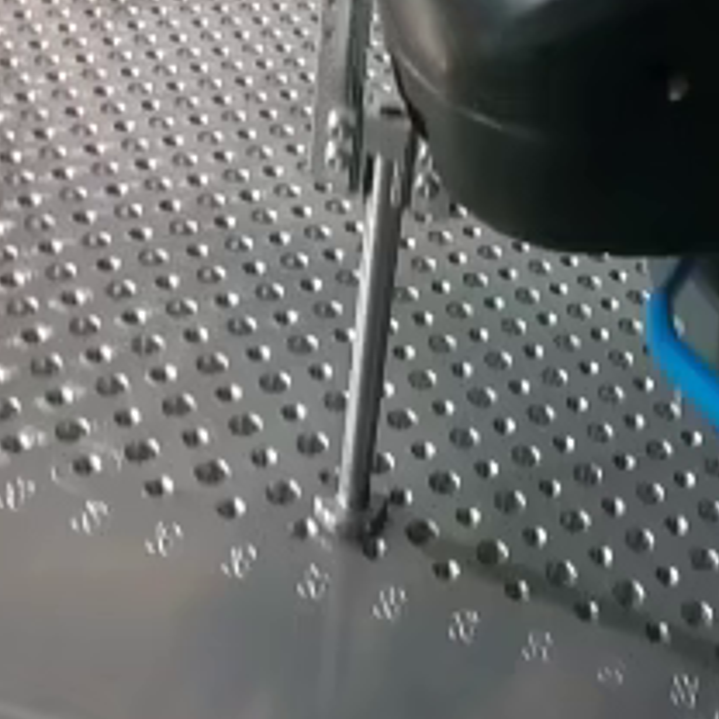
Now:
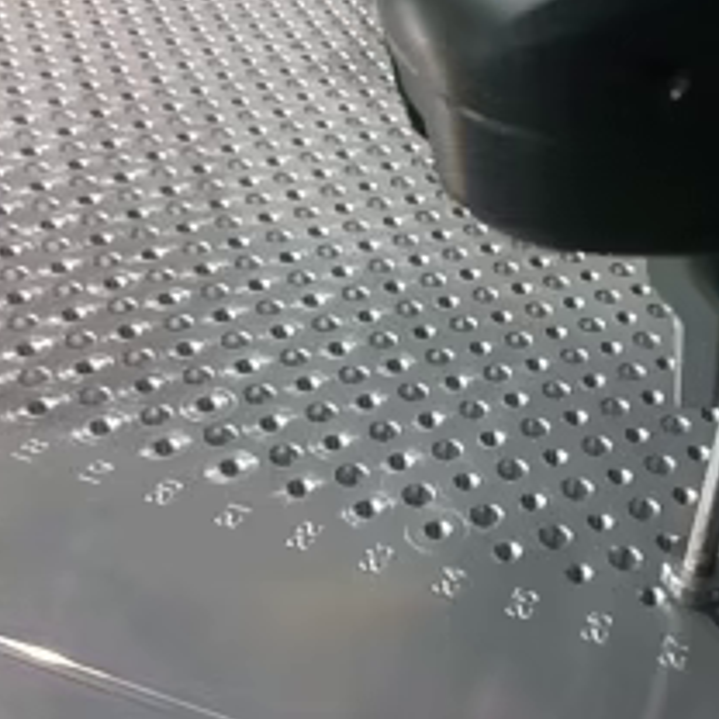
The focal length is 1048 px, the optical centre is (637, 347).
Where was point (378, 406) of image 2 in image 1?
[43, 341]
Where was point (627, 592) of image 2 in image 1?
[278, 526]
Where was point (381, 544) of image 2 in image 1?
[22, 480]
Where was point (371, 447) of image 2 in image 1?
[28, 383]
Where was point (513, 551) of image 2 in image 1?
[165, 485]
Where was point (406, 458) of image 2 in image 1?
[65, 394]
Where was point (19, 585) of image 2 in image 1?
out of view
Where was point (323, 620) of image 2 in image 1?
out of view
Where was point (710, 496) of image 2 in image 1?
[354, 425]
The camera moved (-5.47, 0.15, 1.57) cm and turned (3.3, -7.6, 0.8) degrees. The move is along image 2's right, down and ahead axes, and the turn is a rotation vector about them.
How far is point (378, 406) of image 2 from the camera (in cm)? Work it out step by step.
In image 1: (43, 341)
Lens distortion: small
Corrected for the turn = (43, 341) rotated by (-3.3, 7.6, -0.8) degrees = (214, 407)
Parallax in x = 214 - 378 = -164 px
Pixels from centre = 214 - 637 = -423 px
Depth = (focal length * move right - pixels from centre * move ahead) / parallax = (1048 * (-5.47) - (-423) * 1.57) / (-164) = (-5732.56 - (-664.11)) / (-164) = -5068.45 / (-164) = 30.9 cm
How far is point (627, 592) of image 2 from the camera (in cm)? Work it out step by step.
In image 1: (278, 526)
Lens distortion: small
Corrected for the turn = (278, 526) rotated by (-3.3, 7.6, -0.8) degrees = (427, 585)
Parallax in x = 427 - 627 = -200 px
Pixels from centre = 427 - 637 = -210 px
Depth = (focal length * move right - pixels from centre * move ahead) / parallax = (1048 * (-5.47) - (-210) * 1.57) / (-200) = (-5732.56 - (-329.7)) / (-200) = -5402.86 / (-200) = 27.0 cm
